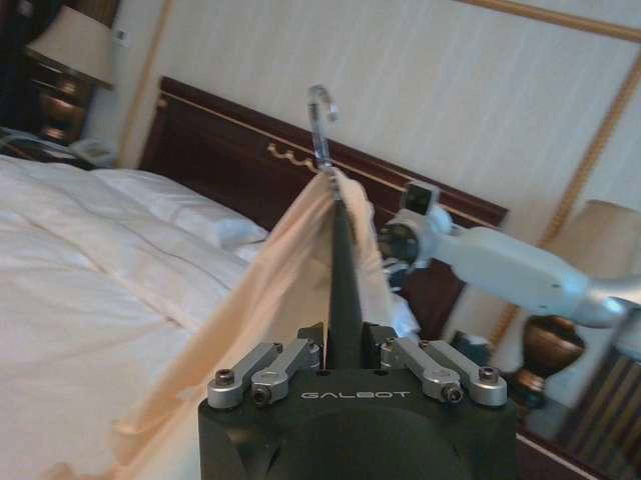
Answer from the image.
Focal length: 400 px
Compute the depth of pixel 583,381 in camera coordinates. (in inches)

approximately 61.3 in

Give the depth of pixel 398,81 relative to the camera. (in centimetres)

approximately 180.2 cm

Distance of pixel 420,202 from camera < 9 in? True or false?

false

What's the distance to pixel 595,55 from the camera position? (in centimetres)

approximately 152.1 cm

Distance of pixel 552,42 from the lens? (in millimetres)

approximately 1574 mm

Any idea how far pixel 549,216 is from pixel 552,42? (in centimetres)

approximately 70.3 cm

